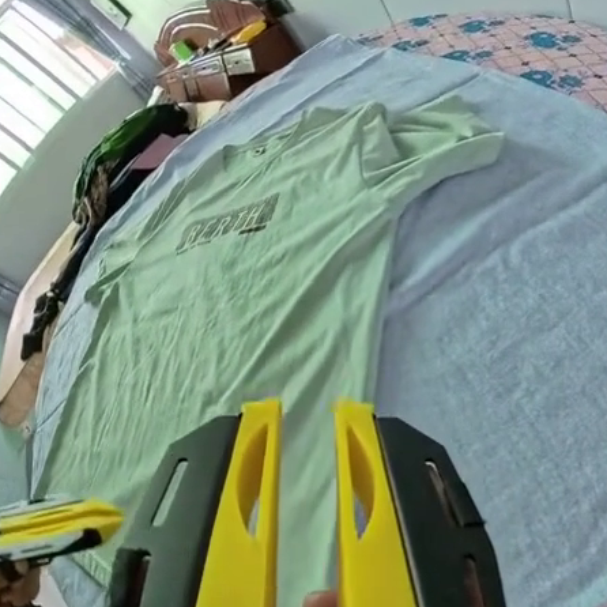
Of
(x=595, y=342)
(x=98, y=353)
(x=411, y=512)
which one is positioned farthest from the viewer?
(x=98, y=353)

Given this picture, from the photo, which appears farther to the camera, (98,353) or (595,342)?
(98,353)

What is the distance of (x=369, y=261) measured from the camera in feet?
1.30

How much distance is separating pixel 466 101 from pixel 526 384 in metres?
0.45

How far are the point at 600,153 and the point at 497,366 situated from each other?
298 millimetres

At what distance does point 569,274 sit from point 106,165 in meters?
1.97

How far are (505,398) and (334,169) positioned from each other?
15.92 inches

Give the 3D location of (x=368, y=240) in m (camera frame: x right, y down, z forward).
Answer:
(0.069, -0.071, 0.416)

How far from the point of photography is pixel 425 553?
6.0cm

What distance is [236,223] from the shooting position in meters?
0.61

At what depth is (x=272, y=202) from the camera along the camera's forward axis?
0.59m

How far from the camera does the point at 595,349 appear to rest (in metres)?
0.24

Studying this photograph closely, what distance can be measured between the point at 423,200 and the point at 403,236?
5.7 centimetres

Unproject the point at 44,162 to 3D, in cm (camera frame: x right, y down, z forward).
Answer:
(-226.8, -141.7, 294.9)

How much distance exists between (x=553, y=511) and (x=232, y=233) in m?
0.55

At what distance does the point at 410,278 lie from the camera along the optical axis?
364 mm

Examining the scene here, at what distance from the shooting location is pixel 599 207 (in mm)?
307

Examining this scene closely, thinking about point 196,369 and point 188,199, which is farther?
point 188,199

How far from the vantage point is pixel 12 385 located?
181.5cm

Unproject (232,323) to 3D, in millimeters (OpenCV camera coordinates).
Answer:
(-88, 22, 467)

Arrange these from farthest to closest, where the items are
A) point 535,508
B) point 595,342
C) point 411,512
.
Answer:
point 595,342
point 535,508
point 411,512

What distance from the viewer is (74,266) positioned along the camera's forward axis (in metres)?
1.82

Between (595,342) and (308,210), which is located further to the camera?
(308,210)
